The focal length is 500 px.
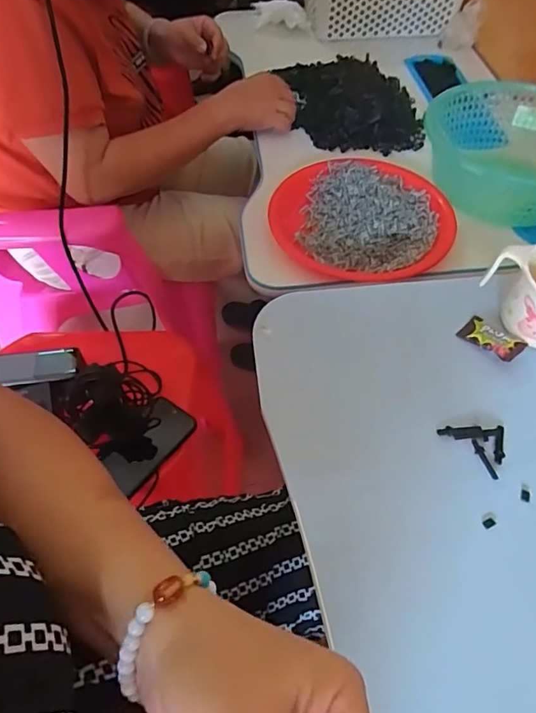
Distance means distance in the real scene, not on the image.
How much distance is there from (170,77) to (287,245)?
3.406 ft

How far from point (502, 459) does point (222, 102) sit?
614 mm

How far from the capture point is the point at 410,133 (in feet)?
2.50

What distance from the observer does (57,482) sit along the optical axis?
28.4 cm

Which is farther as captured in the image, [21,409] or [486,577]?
[486,577]

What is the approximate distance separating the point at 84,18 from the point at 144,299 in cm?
45.9

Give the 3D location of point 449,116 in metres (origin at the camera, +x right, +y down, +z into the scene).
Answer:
(0.253, -0.335, 0.693)

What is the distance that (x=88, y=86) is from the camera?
0.75m

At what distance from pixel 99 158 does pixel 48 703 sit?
0.70 meters

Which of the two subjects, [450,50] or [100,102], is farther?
[450,50]

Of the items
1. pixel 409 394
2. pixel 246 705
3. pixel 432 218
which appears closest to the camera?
pixel 246 705

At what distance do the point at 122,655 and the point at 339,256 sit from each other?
48.4 cm

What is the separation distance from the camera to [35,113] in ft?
2.79

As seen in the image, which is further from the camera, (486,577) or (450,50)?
(450,50)

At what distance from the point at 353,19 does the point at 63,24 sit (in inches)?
19.74

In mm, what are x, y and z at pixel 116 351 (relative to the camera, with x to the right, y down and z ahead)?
(-245, -9, 818)

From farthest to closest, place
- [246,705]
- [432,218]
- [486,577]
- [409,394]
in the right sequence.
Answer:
[432,218]
[409,394]
[486,577]
[246,705]

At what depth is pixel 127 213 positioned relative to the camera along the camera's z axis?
0.87 metres

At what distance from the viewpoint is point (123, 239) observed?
2.517 ft

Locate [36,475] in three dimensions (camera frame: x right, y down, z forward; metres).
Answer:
(-0.129, 0.066, 0.283)

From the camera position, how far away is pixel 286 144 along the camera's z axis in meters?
0.76

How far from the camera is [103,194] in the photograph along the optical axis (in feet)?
2.56

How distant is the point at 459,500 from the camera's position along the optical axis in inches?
15.16
